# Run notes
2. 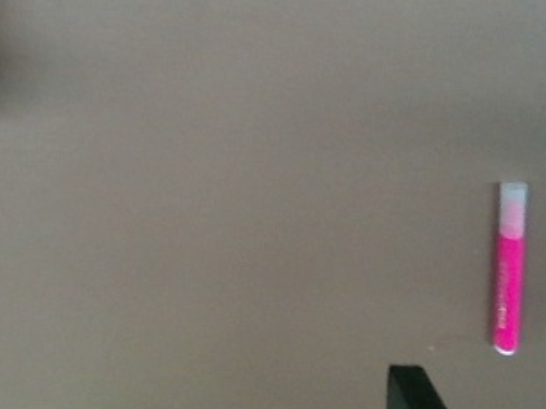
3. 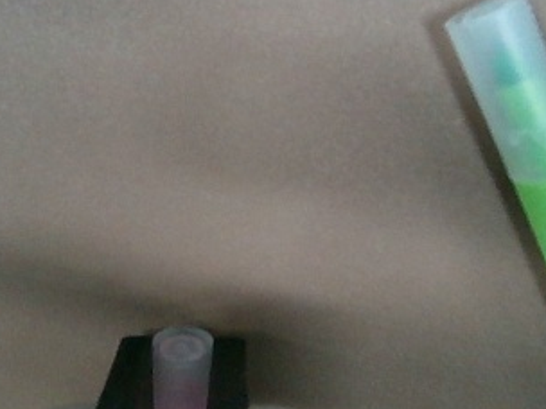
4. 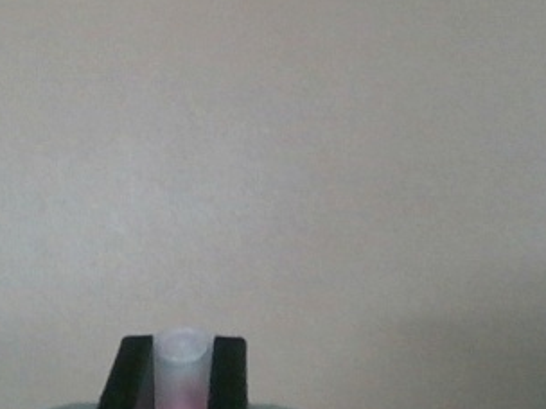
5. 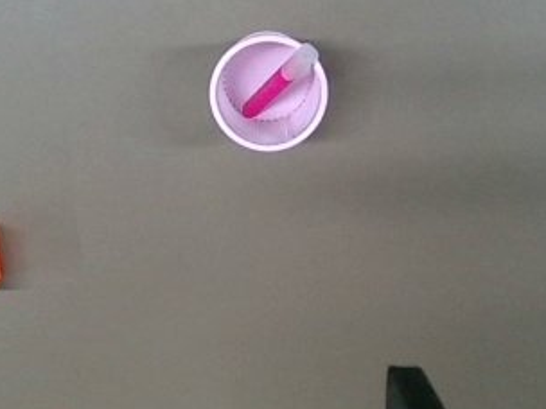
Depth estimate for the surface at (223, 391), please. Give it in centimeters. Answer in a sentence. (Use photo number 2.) The surface at (223, 391) sits about 54.9 cm away.
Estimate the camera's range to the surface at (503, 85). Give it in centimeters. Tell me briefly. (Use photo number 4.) 35.9 cm, roughly.
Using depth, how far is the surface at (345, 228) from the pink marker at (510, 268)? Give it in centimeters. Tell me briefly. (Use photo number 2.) About 11.2 cm apart.
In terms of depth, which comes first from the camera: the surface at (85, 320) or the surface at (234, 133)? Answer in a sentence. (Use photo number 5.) The surface at (234, 133) is closest.
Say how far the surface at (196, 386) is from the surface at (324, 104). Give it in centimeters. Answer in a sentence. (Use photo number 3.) The distance is about 6.7 cm.
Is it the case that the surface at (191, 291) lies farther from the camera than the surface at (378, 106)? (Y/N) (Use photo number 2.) Y
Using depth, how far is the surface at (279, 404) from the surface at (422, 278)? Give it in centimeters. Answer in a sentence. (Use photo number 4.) The distance is about 9.7 cm.
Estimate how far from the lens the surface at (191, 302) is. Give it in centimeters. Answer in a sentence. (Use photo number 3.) Its depth is about 16.1 cm.
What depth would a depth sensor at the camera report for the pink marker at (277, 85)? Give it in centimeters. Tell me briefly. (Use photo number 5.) Estimated at 55.5 cm.
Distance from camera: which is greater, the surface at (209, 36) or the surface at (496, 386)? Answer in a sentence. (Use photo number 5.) That's the surface at (496, 386).
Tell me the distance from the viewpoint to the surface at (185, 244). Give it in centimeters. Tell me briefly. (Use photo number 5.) About 66.7 cm.
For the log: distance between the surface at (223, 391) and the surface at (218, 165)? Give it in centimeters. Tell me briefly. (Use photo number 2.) Approximately 19.3 cm.
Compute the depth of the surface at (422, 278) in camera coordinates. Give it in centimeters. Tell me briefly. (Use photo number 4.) Roughly 36.0 cm.
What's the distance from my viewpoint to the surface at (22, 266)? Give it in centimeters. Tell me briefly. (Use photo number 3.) About 15.8 cm.
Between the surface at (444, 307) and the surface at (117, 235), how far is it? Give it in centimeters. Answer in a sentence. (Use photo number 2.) I get 23.5 cm.
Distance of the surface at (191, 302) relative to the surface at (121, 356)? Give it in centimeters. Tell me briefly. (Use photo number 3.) Just about 2.0 cm.
